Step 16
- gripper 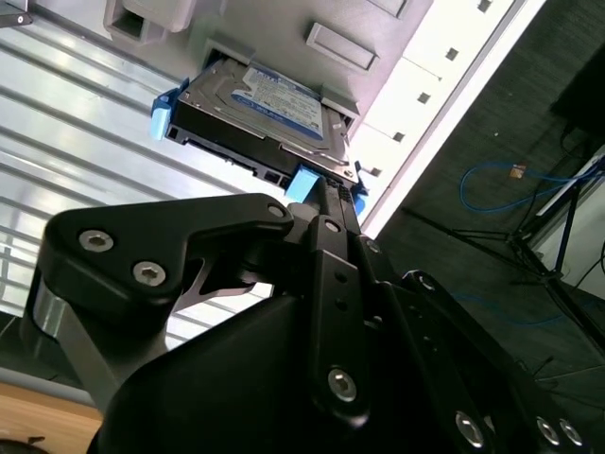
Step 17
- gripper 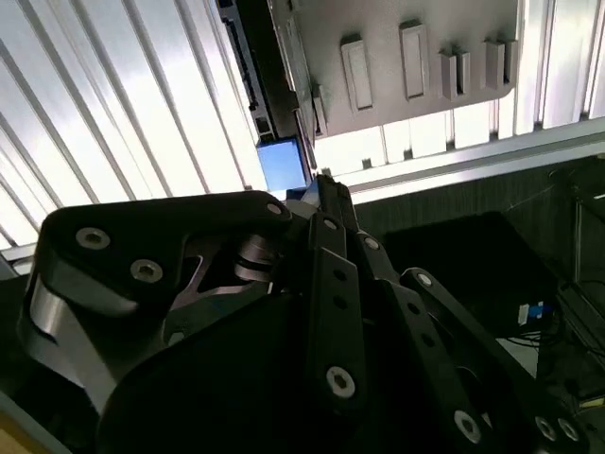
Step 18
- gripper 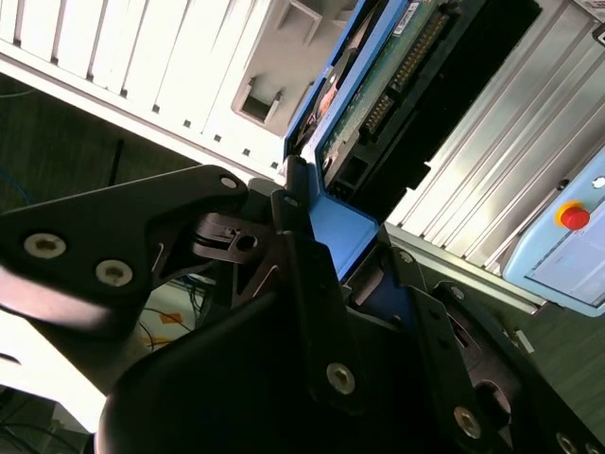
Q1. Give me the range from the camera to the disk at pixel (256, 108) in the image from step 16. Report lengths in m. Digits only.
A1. 0.212

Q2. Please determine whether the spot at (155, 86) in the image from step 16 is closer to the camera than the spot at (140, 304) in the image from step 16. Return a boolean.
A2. False

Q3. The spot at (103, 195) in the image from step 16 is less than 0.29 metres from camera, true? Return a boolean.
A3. False

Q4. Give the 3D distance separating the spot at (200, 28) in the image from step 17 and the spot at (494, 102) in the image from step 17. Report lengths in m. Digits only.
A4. 0.259

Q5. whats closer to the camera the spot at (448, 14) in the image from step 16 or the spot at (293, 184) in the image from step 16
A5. spot at (293, 184) in the image from step 16

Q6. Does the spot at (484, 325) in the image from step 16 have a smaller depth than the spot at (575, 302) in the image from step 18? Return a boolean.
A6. False

